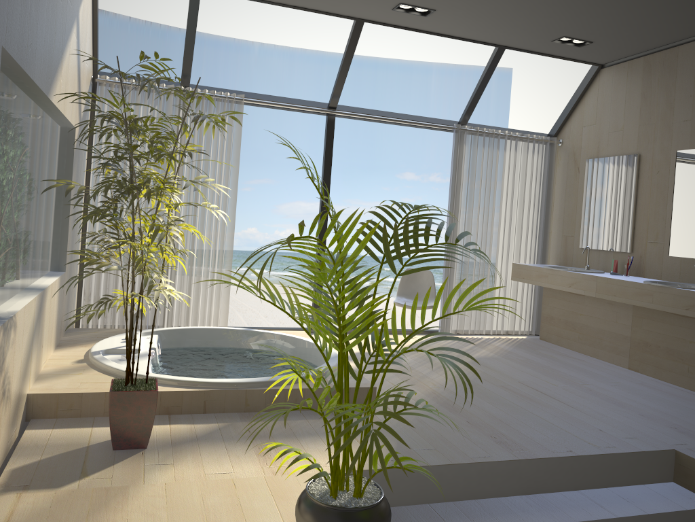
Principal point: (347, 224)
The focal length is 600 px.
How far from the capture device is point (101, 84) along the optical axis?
489cm

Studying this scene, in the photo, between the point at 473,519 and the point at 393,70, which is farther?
the point at 393,70

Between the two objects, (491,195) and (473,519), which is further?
(491,195)

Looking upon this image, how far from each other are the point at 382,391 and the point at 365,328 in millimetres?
2031

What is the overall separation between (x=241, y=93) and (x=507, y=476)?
386 centimetres

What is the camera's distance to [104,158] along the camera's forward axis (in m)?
2.60

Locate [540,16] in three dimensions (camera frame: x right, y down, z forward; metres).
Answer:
(1.49, -1.61, 4.64)

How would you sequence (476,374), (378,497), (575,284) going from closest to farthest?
(476,374) → (378,497) → (575,284)

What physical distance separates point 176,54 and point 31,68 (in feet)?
43.6

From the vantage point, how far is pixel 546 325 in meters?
6.13

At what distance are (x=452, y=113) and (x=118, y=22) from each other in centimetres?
871

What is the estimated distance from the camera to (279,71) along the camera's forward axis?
15791mm

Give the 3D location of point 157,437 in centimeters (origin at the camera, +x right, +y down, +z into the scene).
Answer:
(-89, 99, 281)

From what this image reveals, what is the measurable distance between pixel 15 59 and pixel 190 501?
1.73m

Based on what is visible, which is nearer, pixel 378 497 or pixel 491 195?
pixel 378 497

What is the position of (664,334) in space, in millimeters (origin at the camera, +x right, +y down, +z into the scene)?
(2507, 861, 4748)

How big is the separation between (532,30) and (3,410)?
453 centimetres

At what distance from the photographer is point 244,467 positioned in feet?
8.33

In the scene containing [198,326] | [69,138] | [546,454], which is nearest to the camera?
[546,454]

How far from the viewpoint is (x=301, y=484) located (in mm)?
2424

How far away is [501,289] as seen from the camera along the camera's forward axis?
6171 millimetres

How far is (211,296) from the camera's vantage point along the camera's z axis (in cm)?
520

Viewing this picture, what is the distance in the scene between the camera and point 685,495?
3005 millimetres
